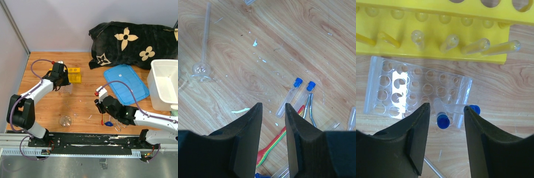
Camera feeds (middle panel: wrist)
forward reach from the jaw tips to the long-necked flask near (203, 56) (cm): 14.2
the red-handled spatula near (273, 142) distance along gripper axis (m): 0.010
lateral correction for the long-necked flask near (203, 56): left
